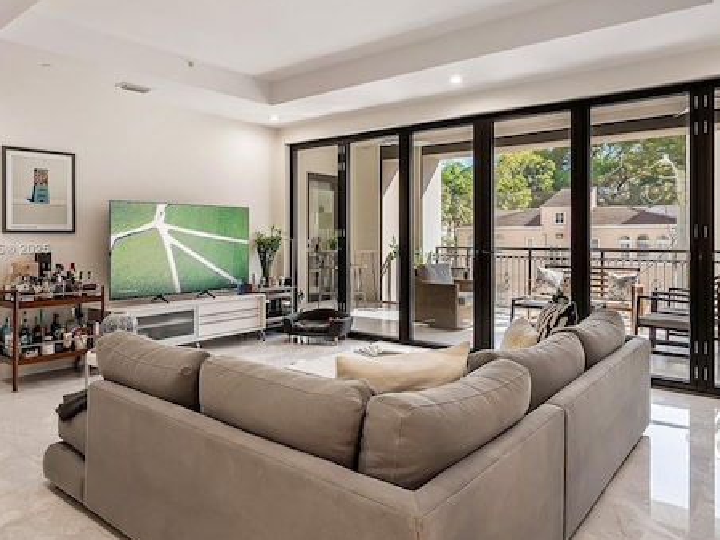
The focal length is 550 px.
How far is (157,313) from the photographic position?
5.21m

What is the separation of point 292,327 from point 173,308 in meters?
1.31

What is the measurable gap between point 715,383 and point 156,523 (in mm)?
4051

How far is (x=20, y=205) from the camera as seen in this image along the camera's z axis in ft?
15.2

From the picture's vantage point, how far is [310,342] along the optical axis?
6.23 m

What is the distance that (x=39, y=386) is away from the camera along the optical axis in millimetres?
4448

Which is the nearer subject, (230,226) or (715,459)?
(715,459)

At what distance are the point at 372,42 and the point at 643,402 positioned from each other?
3261 mm

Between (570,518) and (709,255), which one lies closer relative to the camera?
(570,518)

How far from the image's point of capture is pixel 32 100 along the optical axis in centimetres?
468

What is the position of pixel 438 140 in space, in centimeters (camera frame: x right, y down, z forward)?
(81, -135, 571)

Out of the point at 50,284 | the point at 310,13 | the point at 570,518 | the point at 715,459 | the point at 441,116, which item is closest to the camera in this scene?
the point at 570,518

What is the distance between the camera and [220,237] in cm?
597

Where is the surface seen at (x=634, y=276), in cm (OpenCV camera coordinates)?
(230, 5, 468)

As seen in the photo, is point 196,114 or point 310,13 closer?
point 310,13

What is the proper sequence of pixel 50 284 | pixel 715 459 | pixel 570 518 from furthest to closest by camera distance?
pixel 50 284 → pixel 715 459 → pixel 570 518

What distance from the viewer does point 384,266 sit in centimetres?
638

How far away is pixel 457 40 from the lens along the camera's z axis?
419 cm

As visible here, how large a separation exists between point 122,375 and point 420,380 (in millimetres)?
1188

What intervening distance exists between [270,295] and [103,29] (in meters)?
3.23

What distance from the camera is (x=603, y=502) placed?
2.53 m

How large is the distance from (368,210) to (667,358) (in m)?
3.38

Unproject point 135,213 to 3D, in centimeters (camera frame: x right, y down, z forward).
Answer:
(-211, -53, 517)
